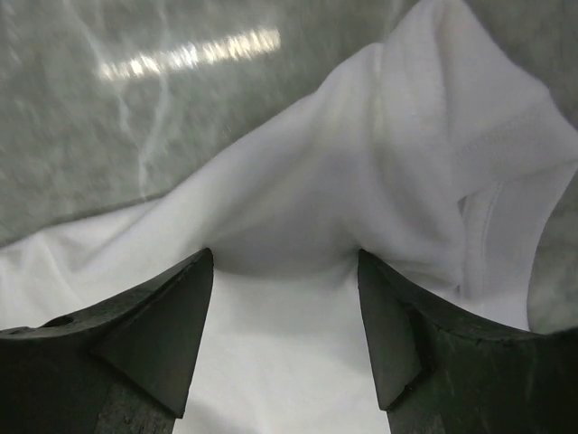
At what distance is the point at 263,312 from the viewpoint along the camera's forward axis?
174 mm

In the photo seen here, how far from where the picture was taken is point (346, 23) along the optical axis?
11.5cm

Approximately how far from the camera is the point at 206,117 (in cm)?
13.5

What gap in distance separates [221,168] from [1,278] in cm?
14.7

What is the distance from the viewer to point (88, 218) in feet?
0.534

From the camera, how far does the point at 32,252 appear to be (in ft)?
0.579

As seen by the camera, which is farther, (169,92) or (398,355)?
(169,92)

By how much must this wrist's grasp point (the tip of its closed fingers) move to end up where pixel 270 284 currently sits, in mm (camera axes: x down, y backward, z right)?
(14, -16, -7)

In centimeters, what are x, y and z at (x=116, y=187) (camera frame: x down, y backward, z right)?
(-1.2, -15.4, -7.8)

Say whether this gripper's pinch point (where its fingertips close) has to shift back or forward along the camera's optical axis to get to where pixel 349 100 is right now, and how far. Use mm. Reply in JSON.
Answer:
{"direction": "back", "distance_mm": 25}

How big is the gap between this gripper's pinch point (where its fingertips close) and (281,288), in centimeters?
2.3

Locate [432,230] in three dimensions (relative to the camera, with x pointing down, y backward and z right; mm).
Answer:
(6, -138, 53)

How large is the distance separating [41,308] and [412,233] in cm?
19.8

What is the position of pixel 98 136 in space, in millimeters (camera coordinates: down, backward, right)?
(-32, -144, -81)

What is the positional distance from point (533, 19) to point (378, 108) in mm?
52

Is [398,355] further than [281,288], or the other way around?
[281,288]

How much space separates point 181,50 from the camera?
0.126 meters

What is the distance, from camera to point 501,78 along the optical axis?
113 mm

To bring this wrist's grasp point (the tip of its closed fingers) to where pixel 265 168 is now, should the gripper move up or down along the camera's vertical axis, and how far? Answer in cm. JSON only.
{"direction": "up", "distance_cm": 3.7}

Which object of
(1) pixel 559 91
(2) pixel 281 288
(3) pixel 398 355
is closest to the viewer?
(3) pixel 398 355

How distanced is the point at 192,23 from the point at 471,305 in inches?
6.15

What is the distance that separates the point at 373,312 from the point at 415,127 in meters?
0.064

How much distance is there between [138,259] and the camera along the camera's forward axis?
0.166 m

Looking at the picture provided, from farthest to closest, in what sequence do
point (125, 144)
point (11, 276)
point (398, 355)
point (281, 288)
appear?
1. point (11, 276)
2. point (281, 288)
3. point (125, 144)
4. point (398, 355)

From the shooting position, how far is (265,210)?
0.482 feet

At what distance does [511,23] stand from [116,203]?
6.46 inches

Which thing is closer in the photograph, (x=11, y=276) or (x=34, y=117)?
(x=34, y=117)
